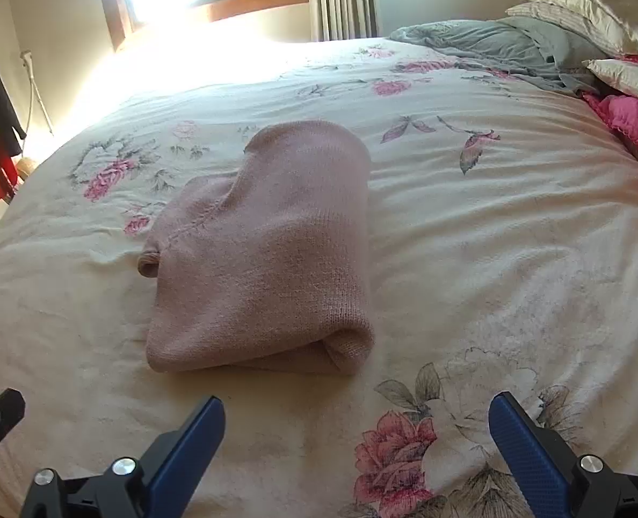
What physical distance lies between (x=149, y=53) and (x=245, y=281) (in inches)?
90.84

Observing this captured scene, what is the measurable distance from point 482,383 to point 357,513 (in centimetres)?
14.3

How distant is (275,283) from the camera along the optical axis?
251 mm

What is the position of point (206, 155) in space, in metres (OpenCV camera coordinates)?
(-0.197, -0.181, 0.533)

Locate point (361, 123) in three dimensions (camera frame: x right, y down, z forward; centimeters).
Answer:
(6.5, -22.8, 51.7)

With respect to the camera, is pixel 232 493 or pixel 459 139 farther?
pixel 459 139

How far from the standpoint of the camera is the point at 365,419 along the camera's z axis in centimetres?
23.2

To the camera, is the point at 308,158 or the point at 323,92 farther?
the point at 323,92

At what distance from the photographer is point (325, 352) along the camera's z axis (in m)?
0.251

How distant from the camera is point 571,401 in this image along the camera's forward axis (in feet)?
0.621

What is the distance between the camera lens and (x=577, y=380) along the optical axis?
0.654ft

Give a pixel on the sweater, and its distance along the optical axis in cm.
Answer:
(271, 253), 26.3 cm

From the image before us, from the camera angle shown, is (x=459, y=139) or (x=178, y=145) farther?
(x=178, y=145)

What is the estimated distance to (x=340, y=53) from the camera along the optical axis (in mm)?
998

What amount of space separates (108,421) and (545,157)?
66.5 centimetres

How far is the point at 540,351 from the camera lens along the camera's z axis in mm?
226

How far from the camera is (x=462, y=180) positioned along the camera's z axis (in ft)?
1.279

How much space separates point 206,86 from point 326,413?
906mm
